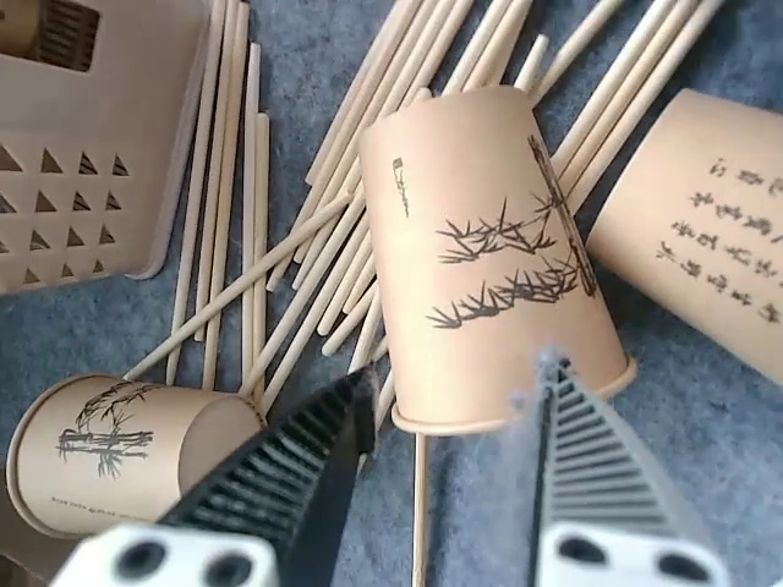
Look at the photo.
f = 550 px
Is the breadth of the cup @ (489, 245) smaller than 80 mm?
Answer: yes
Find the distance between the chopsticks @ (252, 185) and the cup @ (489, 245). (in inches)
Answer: roughly 5.3 in
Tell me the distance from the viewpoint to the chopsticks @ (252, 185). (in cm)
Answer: roughly 23.9 cm
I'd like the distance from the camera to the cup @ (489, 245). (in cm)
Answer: roughly 14.2 cm
